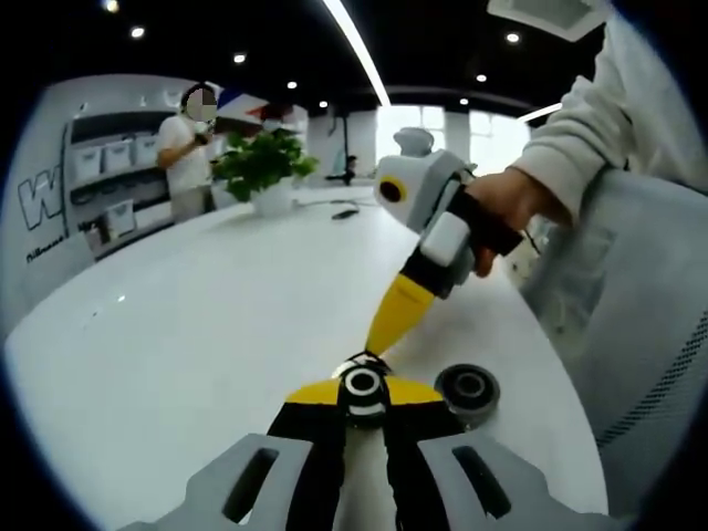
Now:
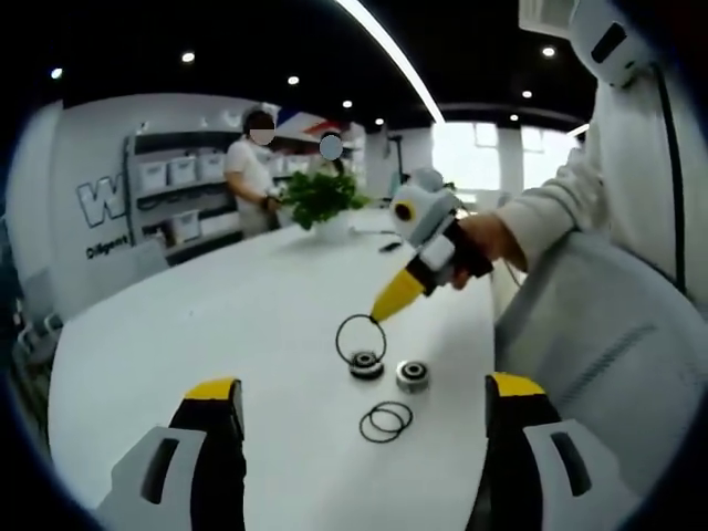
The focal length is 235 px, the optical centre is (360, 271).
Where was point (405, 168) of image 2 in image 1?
[350, 149]
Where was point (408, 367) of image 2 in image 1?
[458, 382]
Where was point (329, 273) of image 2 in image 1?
[271, 246]
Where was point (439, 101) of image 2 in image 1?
[388, 84]
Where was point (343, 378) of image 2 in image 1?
hidden
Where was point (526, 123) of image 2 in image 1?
[475, 107]
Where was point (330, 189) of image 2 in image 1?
[272, 151]
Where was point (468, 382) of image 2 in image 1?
[538, 384]
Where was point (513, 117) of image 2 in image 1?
[463, 101]
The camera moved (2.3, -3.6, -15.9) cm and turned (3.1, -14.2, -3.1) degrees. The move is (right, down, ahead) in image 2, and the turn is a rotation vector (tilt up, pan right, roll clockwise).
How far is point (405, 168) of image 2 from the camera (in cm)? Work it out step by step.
Same point in image 1: (350, 149)
Lens distortion: too large to triangulate
Depth ≈ 497.0 cm
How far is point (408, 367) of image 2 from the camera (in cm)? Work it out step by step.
Same point in image 1: (458, 382)
Lens distortion: too large to triangulate
Depth ≈ 25.6 cm
